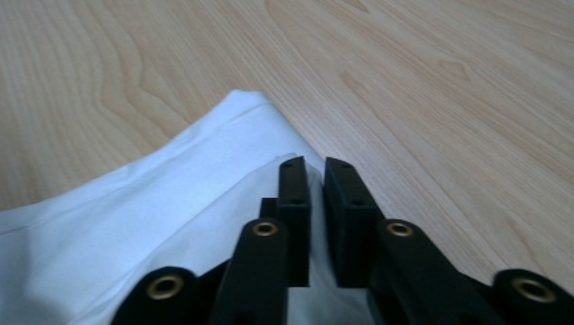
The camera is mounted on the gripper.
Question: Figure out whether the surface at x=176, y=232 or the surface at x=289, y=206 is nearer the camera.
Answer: surface at x=289, y=206

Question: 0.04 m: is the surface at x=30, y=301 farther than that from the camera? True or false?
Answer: true

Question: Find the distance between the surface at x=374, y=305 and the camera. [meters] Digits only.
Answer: 0.070

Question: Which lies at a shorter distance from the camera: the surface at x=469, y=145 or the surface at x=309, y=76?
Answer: surface at x=469, y=145

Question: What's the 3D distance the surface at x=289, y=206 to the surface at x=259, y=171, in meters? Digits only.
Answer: 0.044

